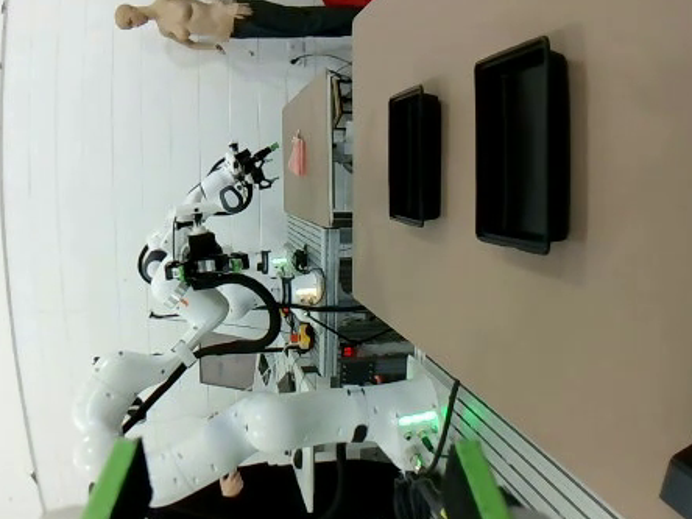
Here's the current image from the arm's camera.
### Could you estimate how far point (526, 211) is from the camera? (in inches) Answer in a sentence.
Measured from the camera, point (526, 211) is 21.3 inches away.

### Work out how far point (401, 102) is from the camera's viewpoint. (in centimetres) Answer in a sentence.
Measured from the camera, point (401, 102) is 79.8 centimetres away.

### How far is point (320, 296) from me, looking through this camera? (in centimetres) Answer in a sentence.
The range from the camera to point (320, 296) is 214.9 centimetres.

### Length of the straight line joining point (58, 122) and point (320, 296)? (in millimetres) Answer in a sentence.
The 3D distance between point (58, 122) and point (320, 296) comes to 2238 millimetres.

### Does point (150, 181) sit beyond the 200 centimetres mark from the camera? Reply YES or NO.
YES.

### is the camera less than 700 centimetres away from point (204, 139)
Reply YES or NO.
YES.

